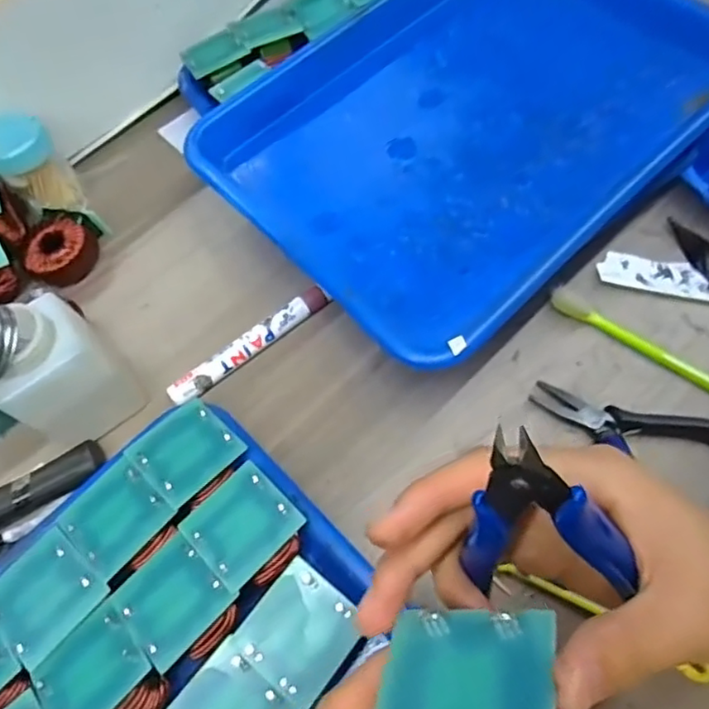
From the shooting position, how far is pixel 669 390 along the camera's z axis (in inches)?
13.92

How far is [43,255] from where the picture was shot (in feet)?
1.368

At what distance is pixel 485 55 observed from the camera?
449 mm

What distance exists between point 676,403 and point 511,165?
18.2 cm

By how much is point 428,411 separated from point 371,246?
0.361ft

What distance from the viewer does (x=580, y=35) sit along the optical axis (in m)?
0.441

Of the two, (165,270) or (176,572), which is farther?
(165,270)

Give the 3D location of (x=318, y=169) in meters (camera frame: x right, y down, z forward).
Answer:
(-0.025, -0.128, 0.409)

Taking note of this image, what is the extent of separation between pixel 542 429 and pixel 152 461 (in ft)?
0.715

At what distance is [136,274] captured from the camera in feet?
1.404

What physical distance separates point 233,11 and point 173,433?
0.372 meters

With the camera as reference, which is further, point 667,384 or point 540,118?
point 540,118

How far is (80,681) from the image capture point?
279 millimetres

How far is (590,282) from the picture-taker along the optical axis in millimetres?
380

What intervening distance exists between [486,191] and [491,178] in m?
0.012

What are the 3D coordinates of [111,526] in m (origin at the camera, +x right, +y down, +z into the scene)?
(-0.122, 0.086, 0.306)

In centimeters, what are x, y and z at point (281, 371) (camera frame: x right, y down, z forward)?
(-4.7, 1.0, 39.0)

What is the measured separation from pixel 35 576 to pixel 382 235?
10.47 inches

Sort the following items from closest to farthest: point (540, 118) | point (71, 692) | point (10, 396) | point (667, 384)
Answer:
1. point (71, 692)
2. point (10, 396)
3. point (667, 384)
4. point (540, 118)

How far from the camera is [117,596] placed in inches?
11.50

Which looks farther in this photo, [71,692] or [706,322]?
[706,322]

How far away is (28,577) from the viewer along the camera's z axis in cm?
29.7

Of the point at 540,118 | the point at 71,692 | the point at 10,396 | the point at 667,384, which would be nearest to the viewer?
the point at 71,692
